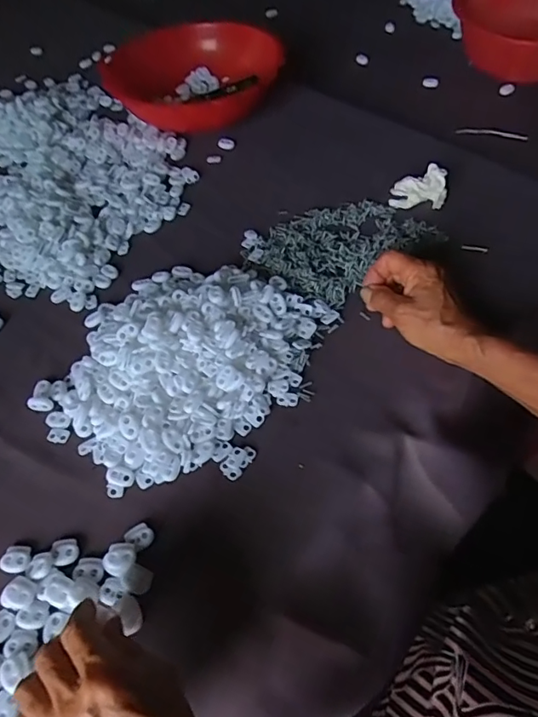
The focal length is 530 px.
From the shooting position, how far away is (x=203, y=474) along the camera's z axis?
42.7cm

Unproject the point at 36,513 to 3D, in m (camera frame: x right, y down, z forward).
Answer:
(-0.186, 0.124, 0.421)

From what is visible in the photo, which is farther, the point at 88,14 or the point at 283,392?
the point at 88,14

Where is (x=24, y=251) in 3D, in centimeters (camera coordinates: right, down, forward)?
(-27.6, -12.0, 59.3)

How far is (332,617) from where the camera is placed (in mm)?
390

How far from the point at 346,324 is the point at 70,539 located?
0.307m

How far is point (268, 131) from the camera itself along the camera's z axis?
69.5 centimetres

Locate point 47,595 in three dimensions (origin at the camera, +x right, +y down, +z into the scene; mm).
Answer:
(-157, 168, 374)

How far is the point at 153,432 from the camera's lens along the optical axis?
434 millimetres

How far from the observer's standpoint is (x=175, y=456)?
43.0cm

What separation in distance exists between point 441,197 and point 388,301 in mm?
208

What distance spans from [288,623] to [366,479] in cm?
12.1

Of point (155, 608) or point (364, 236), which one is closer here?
point (155, 608)

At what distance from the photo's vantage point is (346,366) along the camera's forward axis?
48.6cm

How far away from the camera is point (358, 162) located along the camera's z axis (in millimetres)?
658

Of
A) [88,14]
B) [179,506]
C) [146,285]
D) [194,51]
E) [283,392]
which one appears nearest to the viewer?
[179,506]

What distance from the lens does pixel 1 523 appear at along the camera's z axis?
41.8 cm

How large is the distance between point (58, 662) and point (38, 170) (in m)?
0.586

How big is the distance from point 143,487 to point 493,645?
0.267 m

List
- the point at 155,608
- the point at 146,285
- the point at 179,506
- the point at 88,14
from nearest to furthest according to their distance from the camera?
the point at 155,608 → the point at 179,506 → the point at 146,285 → the point at 88,14

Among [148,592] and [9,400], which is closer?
[148,592]

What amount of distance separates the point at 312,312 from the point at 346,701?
32.6cm

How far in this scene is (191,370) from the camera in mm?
465
